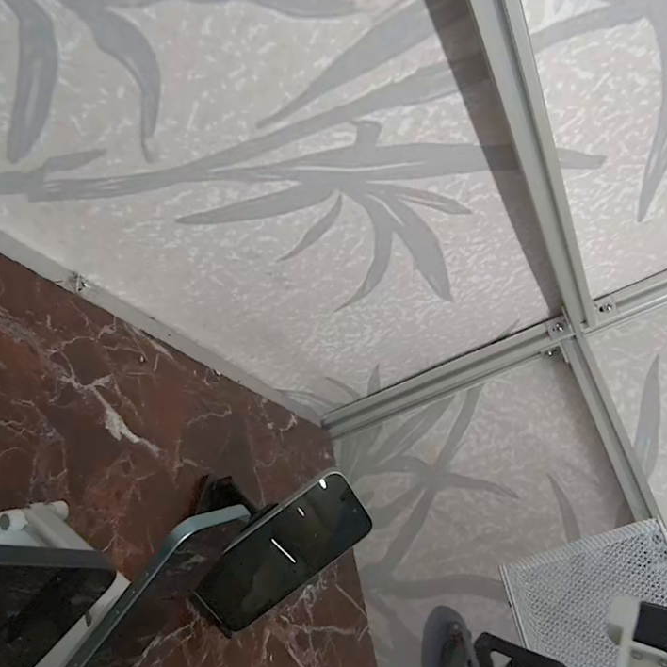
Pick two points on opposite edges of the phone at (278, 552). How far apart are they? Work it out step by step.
True size ≈ 15.1 cm
Edge pixels: (202, 612), (354, 494)
Size in pixels = √((354 − 202)² + (612 − 494)²) = 192 px
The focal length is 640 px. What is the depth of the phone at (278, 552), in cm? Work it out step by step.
Distance = focal length × true size ÷ size in pixels = 640 × 15.1 ÷ 192 = 50.3 cm
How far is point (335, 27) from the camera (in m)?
0.433
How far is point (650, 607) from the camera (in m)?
0.472
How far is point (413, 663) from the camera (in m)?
0.837
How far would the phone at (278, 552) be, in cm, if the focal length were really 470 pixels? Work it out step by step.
Distance = focal length × true size ÷ size in pixels = 470 × 15.1 ÷ 192 = 37.0 cm
